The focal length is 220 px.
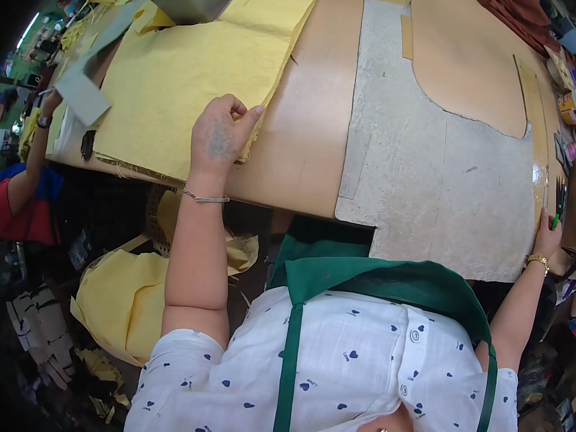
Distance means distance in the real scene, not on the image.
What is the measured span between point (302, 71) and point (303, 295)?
0.312m

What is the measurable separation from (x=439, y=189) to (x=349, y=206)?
0.141 m

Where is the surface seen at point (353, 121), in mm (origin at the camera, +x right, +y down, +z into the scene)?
(89, -133, 281)

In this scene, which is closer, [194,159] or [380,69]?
[194,159]

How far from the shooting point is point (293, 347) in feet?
0.472

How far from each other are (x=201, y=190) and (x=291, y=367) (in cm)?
19.0

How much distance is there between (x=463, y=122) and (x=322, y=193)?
26.4 cm

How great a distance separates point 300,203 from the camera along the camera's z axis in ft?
0.997

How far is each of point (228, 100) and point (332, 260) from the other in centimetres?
21.7

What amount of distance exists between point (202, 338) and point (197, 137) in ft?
0.720

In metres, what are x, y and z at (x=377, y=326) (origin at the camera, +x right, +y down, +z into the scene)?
(0.074, 0.095, 0.161)

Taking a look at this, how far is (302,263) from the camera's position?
22.4cm

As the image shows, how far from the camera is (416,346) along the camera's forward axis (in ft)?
0.469

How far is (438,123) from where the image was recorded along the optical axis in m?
0.257

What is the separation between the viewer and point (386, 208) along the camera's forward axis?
0.284m

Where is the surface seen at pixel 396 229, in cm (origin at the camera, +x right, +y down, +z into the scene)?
(15.1, 1.8, 28.2)

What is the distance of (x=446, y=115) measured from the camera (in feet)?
0.824

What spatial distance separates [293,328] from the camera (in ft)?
0.525

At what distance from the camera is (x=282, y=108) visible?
30.1 cm
